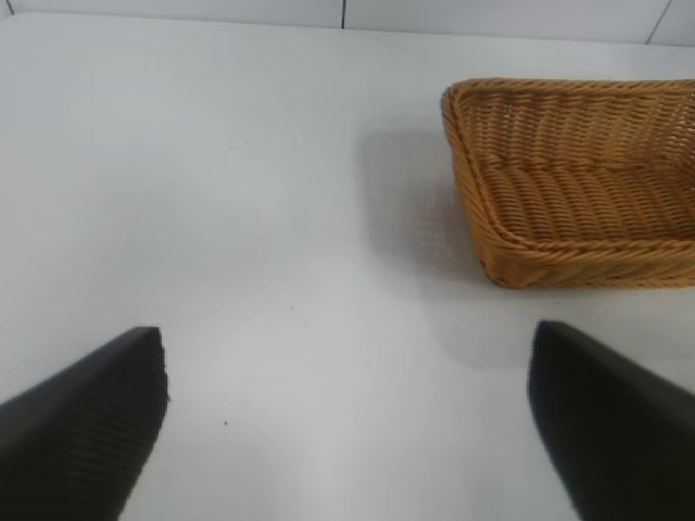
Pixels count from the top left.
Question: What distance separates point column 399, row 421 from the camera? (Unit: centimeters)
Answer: Depth: 36.1 centimeters.

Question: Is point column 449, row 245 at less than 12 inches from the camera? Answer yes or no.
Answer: no

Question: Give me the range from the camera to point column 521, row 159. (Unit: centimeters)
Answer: That's 52.4 centimeters.

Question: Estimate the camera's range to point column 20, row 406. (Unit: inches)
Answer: 3.4 inches.

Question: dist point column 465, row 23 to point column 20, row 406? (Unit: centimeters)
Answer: Around 70.7 centimeters.

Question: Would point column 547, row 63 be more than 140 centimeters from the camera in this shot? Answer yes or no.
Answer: no

